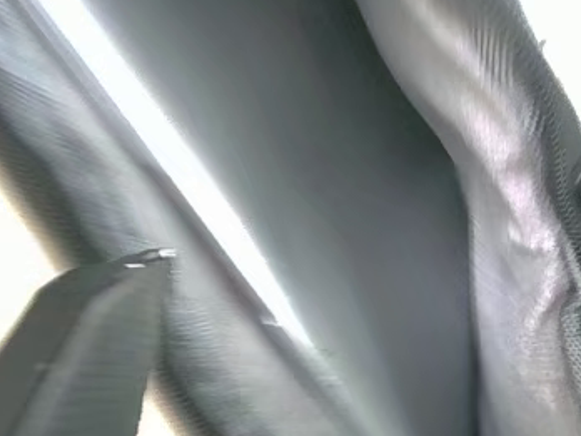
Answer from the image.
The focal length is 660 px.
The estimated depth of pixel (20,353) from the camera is 2.8 inches.
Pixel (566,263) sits 4.6 inches from the camera.
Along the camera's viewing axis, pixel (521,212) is 4.8 inches out.
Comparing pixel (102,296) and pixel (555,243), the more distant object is pixel (555,243).
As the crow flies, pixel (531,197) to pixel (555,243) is 0.4 inches.
